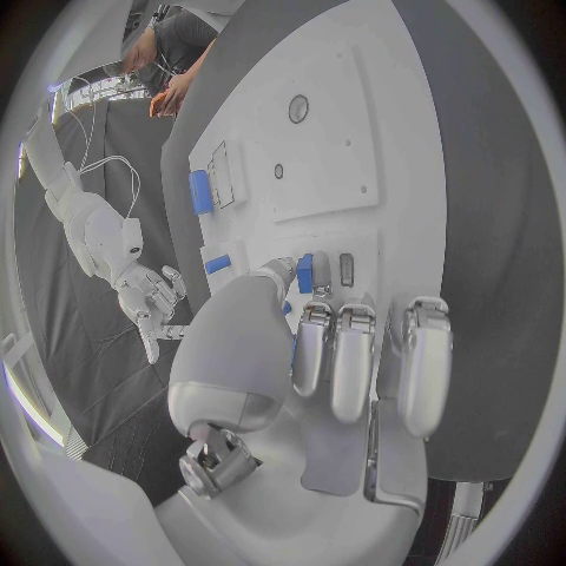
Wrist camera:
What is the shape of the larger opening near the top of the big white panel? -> Round
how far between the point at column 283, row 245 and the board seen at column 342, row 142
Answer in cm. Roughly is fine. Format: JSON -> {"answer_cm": 10}
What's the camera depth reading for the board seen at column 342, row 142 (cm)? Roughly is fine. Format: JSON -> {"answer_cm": 10}
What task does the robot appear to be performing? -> Handling a small object over a board
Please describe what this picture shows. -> A robotic hand reaches over a white table holding white boards and blue pieces, while a second robotic arm and a partly visible person appear on the left.
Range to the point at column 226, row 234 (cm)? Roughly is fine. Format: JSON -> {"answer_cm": 25}
